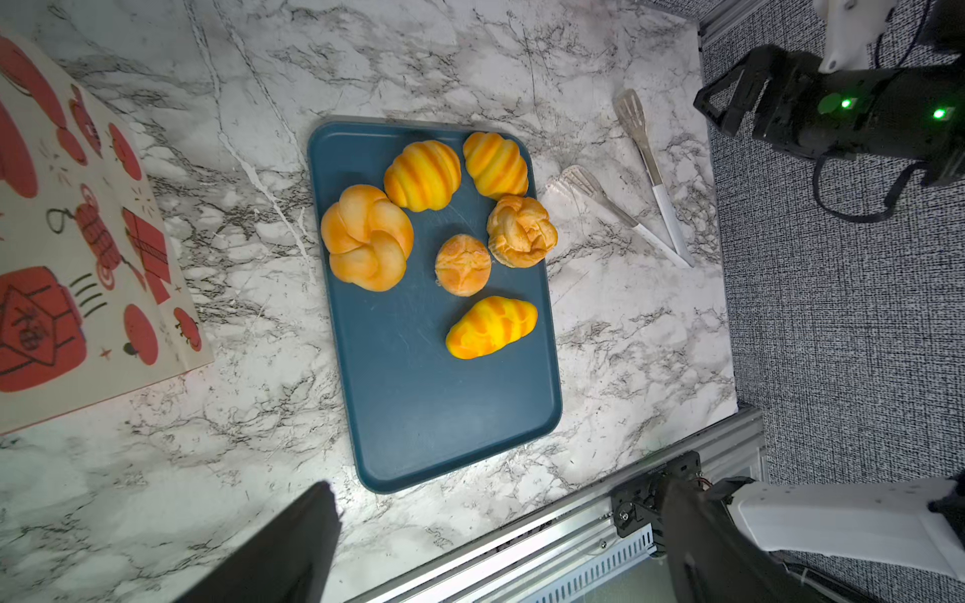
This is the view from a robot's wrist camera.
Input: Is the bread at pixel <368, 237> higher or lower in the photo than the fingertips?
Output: higher
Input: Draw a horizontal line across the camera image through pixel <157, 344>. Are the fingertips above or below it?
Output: below
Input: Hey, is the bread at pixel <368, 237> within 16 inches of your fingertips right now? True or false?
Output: true
